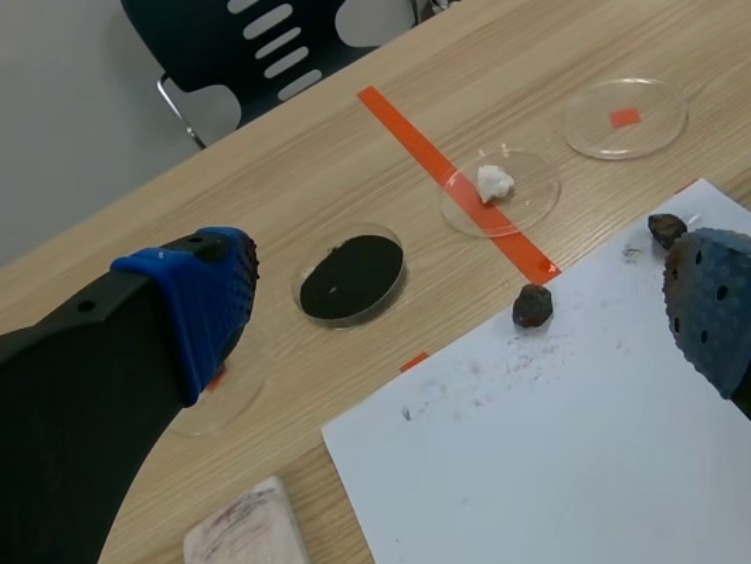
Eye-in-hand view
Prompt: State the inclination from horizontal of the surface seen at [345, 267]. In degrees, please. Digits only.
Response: 2

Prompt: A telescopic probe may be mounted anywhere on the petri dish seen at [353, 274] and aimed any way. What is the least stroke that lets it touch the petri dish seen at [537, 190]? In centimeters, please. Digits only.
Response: 4

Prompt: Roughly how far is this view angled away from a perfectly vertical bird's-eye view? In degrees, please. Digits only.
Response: 43

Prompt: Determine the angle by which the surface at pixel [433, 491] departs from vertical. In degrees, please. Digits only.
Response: 89

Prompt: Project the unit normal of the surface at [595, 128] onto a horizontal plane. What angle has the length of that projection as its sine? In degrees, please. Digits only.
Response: 0

